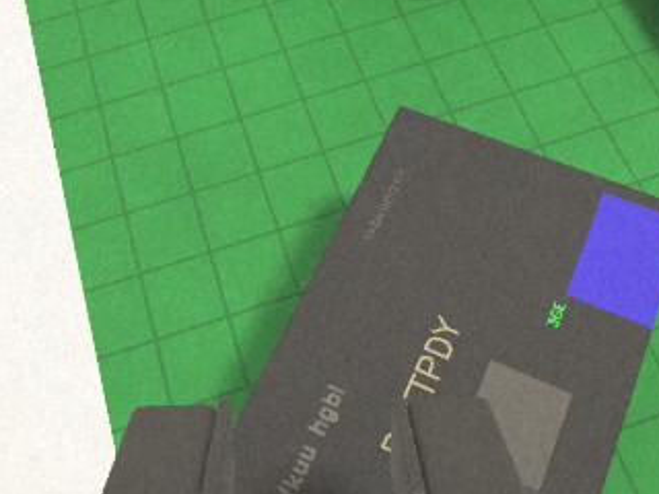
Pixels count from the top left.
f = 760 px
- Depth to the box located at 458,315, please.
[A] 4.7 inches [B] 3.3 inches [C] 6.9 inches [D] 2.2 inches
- C
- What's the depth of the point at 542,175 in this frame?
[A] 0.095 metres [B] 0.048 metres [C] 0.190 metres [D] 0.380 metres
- C
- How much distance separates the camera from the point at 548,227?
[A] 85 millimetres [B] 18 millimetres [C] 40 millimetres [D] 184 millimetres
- D
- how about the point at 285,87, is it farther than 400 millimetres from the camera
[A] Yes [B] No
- B
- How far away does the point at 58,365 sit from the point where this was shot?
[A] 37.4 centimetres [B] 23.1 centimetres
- B
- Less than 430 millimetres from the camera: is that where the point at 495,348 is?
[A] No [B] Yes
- B
